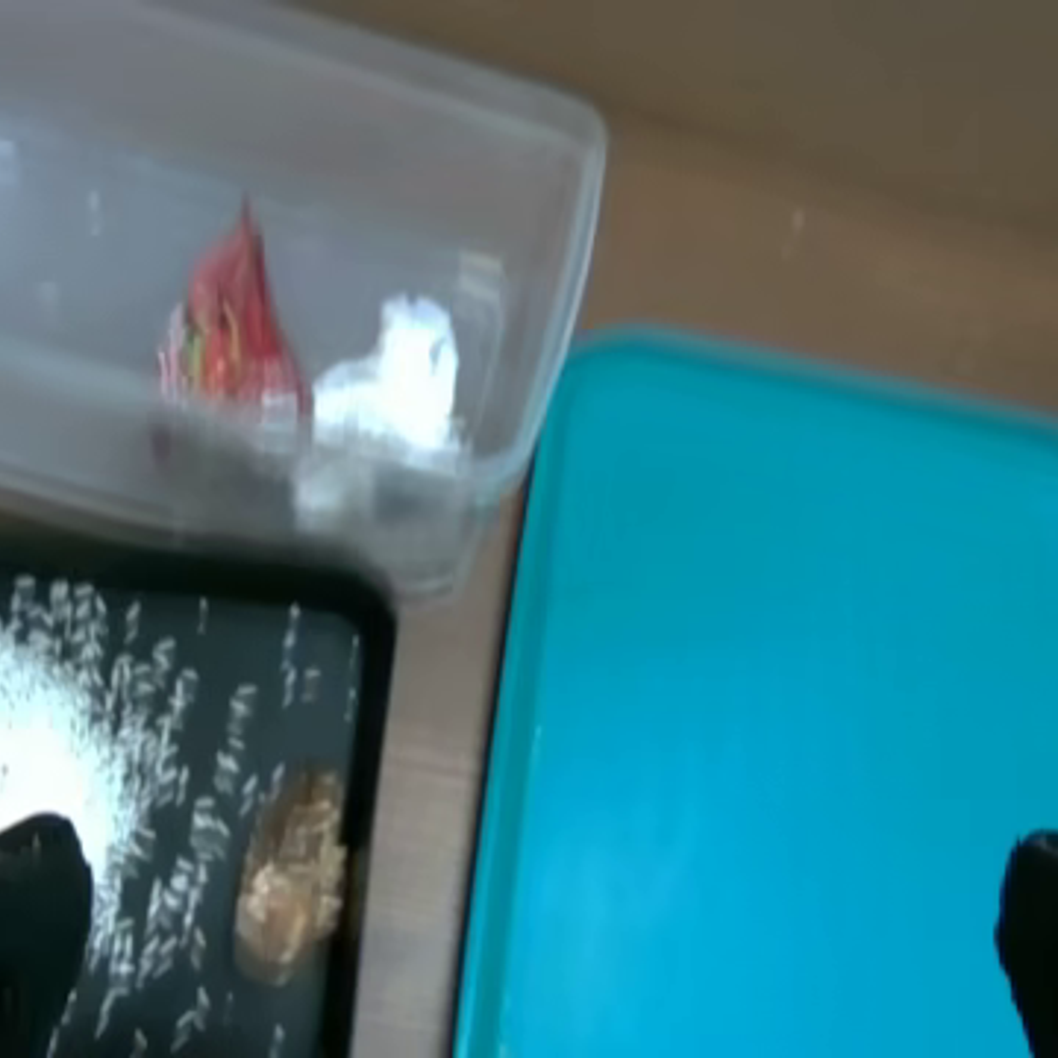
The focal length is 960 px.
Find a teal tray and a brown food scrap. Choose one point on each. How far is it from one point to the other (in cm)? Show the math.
Teal tray: at (836, 677), depth ≈ 41.1 cm
Brown food scrap: at (289, 906), depth ≈ 30.9 cm
Difference in the image plane ≈ 21.6 cm
Depth difference = 41.1 - 30.9 = 10.2 cm
Straight-line distance = √(difference in the image plane² + depth difference²) = √(21.6² + 10.2²) = 23.9 cm
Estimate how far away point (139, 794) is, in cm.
33.0
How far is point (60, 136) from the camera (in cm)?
44.0
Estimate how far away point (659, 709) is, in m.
0.387
